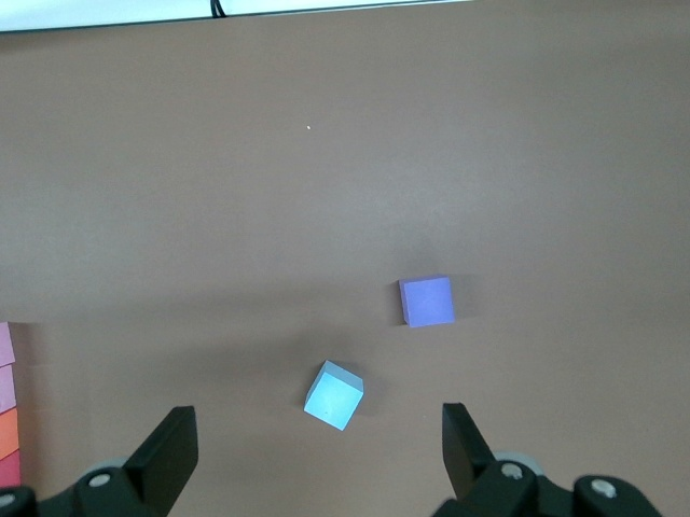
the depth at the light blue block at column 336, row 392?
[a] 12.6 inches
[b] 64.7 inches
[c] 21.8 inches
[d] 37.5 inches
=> [c] 21.8 inches
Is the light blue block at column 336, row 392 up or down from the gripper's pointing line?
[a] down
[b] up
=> [a] down
